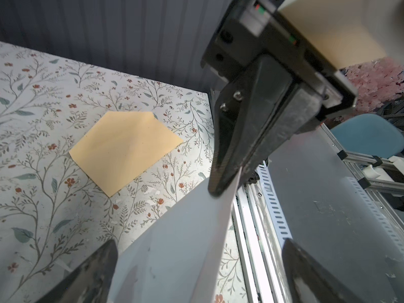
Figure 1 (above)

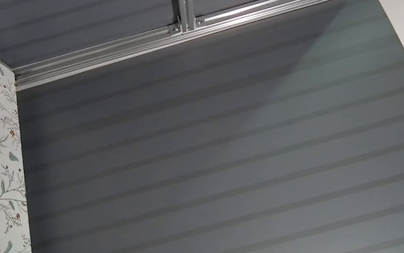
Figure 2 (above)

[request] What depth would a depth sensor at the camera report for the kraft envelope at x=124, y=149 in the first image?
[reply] 384 mm
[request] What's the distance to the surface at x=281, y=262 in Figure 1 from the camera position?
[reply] 334 mm
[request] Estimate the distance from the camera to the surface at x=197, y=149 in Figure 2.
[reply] 664 mm
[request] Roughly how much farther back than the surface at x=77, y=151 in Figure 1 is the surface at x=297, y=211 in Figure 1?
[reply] 93 mm
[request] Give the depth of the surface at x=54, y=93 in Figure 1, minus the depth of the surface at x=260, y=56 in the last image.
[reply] -304 mm
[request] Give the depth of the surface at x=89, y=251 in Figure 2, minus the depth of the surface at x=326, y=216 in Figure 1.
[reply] 153 mm
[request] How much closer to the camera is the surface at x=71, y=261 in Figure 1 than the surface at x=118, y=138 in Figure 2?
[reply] 440 mm
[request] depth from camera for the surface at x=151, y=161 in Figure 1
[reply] 386 mm
